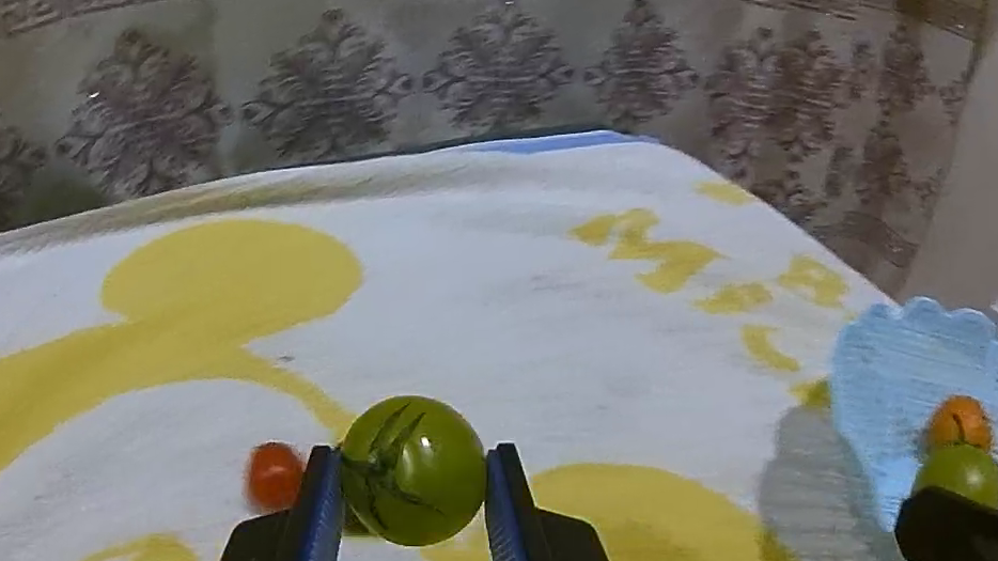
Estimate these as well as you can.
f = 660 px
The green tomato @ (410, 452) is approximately 26 mm in width.
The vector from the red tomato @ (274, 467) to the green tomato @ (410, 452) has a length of 142 mm.
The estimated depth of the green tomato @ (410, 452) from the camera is 115 mm.
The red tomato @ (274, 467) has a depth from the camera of 241 mm.
